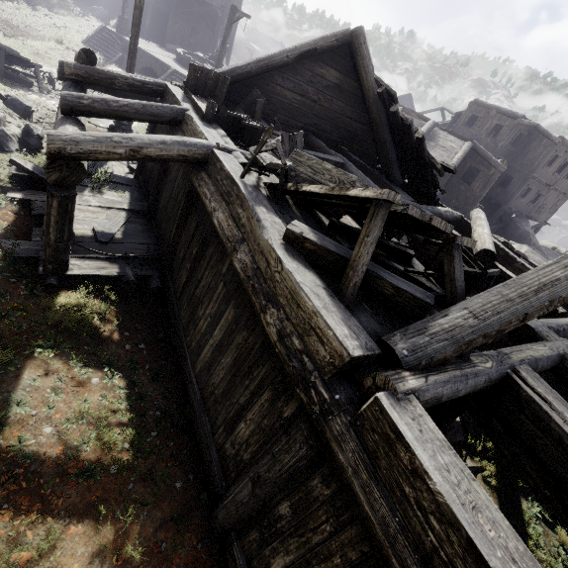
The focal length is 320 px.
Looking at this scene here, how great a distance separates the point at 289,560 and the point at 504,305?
322cm

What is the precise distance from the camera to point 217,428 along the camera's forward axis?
4.57 meters

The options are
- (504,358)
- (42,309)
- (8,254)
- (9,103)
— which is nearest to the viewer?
(504,358)

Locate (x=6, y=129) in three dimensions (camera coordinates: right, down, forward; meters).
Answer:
(-8.19, -4.56, 9.01)

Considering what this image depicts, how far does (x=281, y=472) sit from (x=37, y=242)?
6.53m

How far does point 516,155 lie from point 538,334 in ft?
91.7

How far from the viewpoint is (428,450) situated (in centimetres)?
229

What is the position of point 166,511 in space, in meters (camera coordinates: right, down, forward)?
(-1.53, 2.95, 4.08)

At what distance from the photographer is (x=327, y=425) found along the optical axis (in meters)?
2.81

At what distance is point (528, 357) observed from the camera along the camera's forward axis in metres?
4.27

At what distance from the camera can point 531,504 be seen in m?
7.73

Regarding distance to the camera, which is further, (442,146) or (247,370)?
(442,146)

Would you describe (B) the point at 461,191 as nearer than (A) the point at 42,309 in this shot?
No

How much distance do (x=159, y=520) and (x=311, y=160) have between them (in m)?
5.92

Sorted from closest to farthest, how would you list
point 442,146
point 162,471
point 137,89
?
point 162,471, point 137,89, point 442,146

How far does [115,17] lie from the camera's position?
142ft

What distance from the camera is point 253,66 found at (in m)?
8.88

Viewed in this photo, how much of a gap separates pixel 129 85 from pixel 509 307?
9395mm

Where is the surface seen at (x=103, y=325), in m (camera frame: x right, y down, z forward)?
(-3.32, 0.75, 5.69)

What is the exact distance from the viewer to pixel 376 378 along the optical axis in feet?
9.05

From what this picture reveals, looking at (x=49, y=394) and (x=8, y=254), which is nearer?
(x=49, y=394)

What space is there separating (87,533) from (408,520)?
358 cm

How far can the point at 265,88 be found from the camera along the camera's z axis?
9642mm
